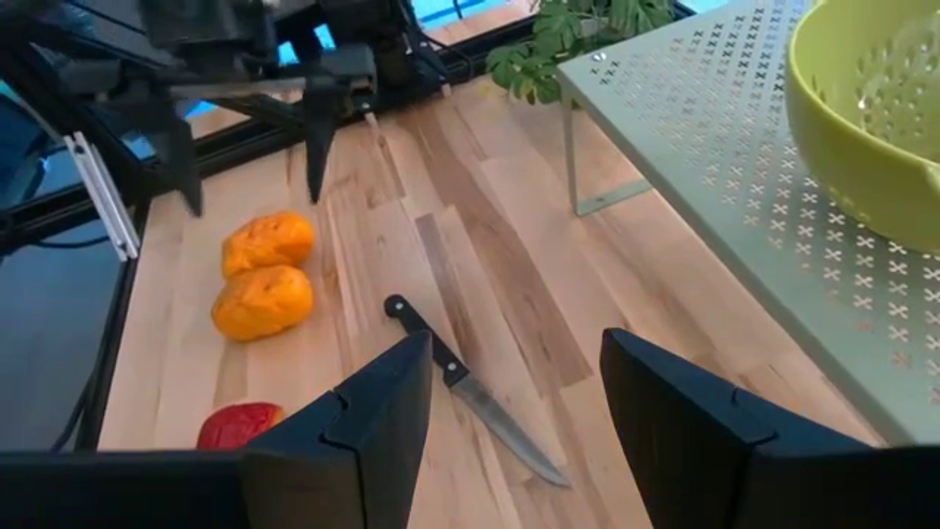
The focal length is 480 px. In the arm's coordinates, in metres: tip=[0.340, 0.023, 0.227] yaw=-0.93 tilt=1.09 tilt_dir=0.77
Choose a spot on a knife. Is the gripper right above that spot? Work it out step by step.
Knife: at (461, 382)
Spot straight below the gripper: below the image
Error right in the image ≈ -0.083 m
Error up in the image ≈ 0.114 m
Image right, in the arm's axes = (cos(yaw), sin(yaw)) = (cos(-0.93), sin(-0.93)) = (0.598, -0.802)
Image up, in the arm's axes = (-sin(yaw), cos(yaw)) = (0.802, 0.598)
Move = error right × image right + error up × image up = -0.083 × (0.598, -0.802) + 0.114 × (0.802, 0.598) = (0.042, 0.135) m
New position = tip + move = (0.340, 0.023) + (0.042, 0.135) = (0.382, 0.158) m
Length of the move = √(0.042² + 0.135²) = 0.141 m
Lined up (within 0.02 m)? 0.141 ≥ 0.02, so no
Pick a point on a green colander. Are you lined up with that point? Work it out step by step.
Green colander: at (862, 58)
Spot straight below the gripper: below the image
Error right in the image ≈ 0.153 m
Error up in the image ≈ 0.148 m
Image right, in the arm's axes = (cos(yaw), sin(yaw)) = (cos(-0.93), sin(-0.93)) = (0.598, -0.802)
Image up, in the arm's axes = (-sin(yaw), cos(yaw)) = (0.802, 0.598)
Move = error right × image right + error up × image up = 0.153 × (0.598, -0.802) + 0.148 × (0.802, 0.598) = (0.210, -0.034) m
New position = tip + move = (0.340, 0.023) + (0.210, -0.034) = (0.550, -0.011) m
Length of the move = √(0.210² + (-0.034)²) = 0.213 m
Lined up (within 0.02 m)? 0.213 ≥ 0.02, so no
